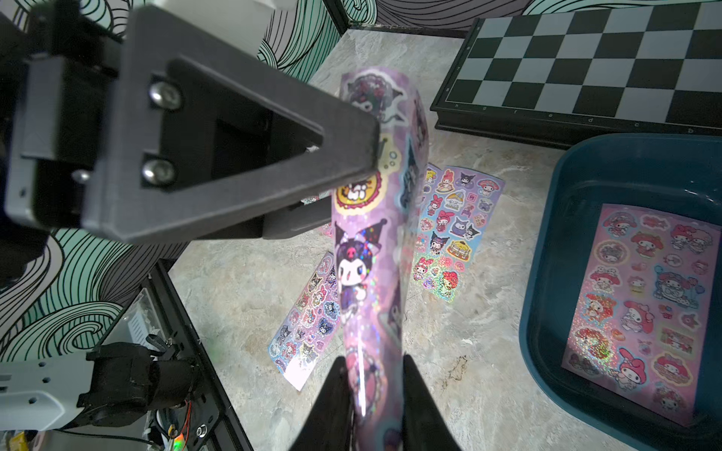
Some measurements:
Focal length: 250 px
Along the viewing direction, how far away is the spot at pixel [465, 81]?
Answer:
Approximately 367 mm.
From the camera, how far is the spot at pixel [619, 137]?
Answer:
I'd say 253 mm.
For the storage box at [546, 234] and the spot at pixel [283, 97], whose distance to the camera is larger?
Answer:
That's the storage box at [546, 234].
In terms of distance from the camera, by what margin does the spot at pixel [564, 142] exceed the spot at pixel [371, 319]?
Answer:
Around 250 mm deeper.
